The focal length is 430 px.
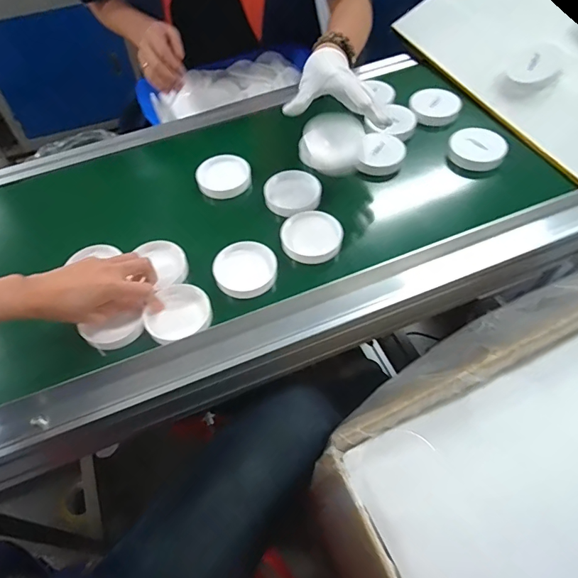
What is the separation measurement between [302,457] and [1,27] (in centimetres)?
180.9

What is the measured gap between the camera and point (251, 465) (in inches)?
19.75

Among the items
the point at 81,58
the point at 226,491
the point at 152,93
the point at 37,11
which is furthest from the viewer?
the point at 81,58

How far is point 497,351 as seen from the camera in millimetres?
442

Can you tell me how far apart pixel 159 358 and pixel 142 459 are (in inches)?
32.32

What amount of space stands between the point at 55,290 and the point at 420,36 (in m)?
0.81

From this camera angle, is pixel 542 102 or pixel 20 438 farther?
pixel 542 102

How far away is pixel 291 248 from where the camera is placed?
562 mm

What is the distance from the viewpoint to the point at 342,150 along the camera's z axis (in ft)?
1.82

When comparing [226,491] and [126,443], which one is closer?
[226,491]

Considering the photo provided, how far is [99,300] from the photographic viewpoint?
1.568 ft

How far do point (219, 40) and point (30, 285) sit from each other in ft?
2.14

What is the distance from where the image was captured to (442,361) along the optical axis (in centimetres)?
48.8

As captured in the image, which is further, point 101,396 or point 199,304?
point 199,304

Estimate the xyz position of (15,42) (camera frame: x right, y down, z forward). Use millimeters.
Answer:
(-999, -897, 1515)

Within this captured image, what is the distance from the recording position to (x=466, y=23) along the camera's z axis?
0.80 metres

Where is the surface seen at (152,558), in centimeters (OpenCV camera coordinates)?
(-14.9, 29.2, 46.1)

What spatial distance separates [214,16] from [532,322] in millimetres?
768

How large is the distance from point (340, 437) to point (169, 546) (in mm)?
230

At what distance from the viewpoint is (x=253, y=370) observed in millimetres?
502

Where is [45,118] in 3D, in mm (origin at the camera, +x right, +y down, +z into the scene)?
(-1005, -701, 1723)

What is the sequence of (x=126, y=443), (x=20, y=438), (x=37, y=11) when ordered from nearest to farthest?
(x=20, y=438), (x=126, y=443), (x=37, y=11)

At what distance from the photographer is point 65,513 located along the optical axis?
40.53 inches
